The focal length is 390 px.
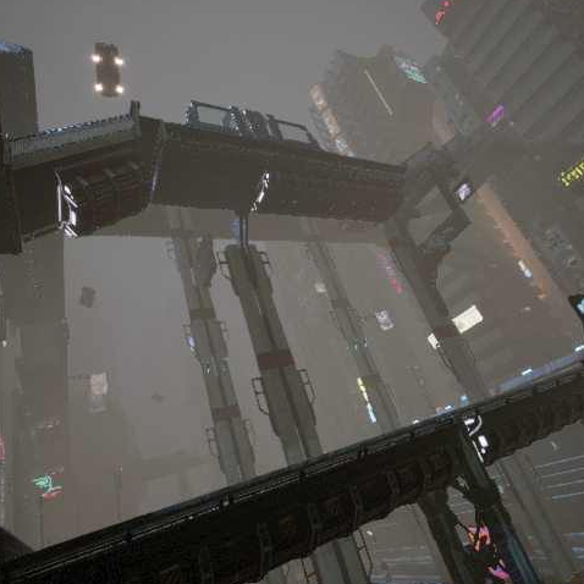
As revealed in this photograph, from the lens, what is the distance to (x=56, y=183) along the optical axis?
19.0 m

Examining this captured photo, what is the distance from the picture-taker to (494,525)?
11.9m

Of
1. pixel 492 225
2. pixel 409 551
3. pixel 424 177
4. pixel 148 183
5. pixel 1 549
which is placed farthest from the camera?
pixel 492 225

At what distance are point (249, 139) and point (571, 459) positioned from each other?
126ft

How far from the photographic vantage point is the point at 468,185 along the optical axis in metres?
29.7

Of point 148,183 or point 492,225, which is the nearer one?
point 148,183

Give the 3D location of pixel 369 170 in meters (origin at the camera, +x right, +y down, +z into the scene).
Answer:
(5.72, -8.77, 28.03)

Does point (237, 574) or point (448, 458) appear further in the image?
point (448, 458)

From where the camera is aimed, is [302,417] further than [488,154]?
No

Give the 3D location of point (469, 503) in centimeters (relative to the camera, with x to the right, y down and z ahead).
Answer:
(2050, 2425, 4304)

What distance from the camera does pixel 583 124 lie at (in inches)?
1582

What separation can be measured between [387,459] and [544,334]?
56563 mm

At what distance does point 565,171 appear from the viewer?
1649 inches

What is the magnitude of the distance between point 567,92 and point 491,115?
37.1 feet

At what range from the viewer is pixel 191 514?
8415mm

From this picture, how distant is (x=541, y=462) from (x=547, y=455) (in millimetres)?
1103

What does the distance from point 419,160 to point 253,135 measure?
16389 mm

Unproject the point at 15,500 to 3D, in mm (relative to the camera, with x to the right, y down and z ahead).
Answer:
(-37690, 28644, 56061)

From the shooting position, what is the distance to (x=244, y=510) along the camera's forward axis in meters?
8.81

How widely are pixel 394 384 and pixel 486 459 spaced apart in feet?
208

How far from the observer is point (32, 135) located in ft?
58.9

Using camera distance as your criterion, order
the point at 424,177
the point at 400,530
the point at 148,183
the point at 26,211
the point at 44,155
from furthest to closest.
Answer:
the point at 400,530
the point at 424,177
the point at 148,183
the point at 26,211
the point at 44,155

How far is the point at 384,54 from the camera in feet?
239
